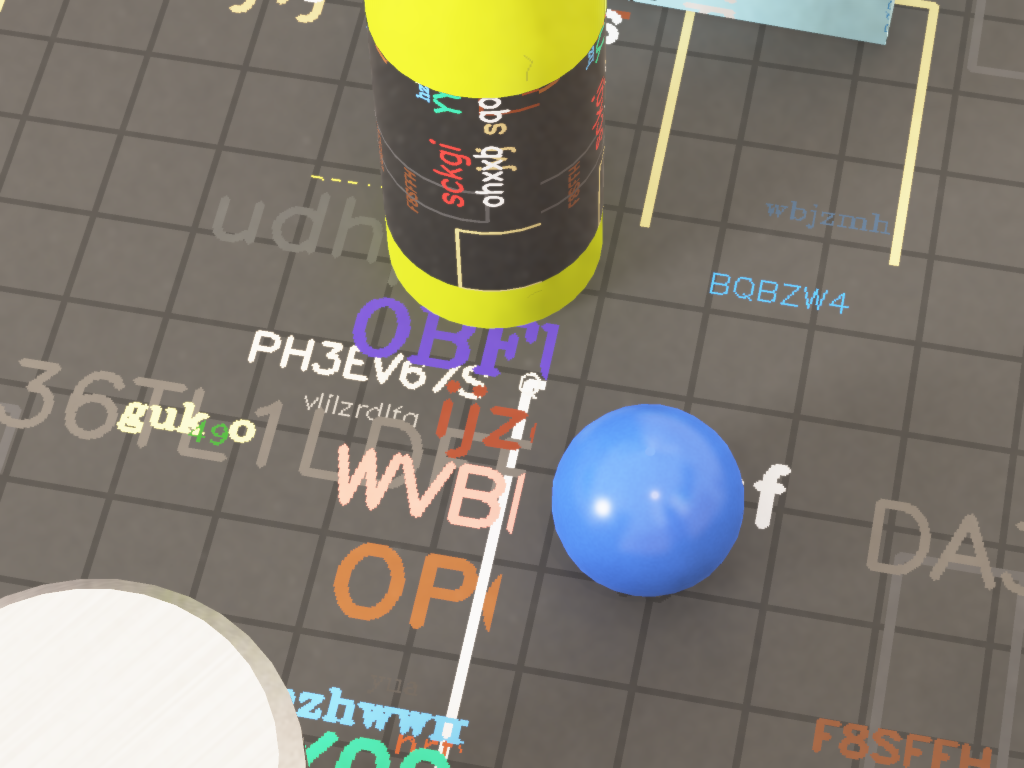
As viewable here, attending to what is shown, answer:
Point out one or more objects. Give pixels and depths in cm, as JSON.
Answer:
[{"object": "ball", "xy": [648, 500], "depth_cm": 56.9}]

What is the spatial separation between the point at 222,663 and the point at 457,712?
12.3cm

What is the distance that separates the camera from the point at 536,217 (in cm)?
60.2

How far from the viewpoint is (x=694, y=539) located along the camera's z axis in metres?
0.573

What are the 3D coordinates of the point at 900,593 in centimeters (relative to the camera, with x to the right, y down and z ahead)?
(8.2, 4.4, 59.9)

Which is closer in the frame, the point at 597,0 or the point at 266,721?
the point at 266,721

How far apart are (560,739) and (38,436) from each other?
0.443ft

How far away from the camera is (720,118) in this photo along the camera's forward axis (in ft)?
2.183

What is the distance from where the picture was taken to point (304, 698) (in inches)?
23.17

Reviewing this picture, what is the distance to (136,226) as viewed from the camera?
0.652m

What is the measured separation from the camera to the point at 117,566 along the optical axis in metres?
0.606

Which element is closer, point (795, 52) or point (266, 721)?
point (266, 721)

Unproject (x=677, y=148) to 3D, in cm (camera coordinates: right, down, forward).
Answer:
(3.8, -5.5, 66.1)

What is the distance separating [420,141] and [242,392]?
0.261 feet

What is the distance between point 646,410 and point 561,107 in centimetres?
6.4

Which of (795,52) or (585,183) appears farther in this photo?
(795,52)

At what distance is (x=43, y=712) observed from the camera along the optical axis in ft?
1.531

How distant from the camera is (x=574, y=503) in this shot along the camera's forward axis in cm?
57.6
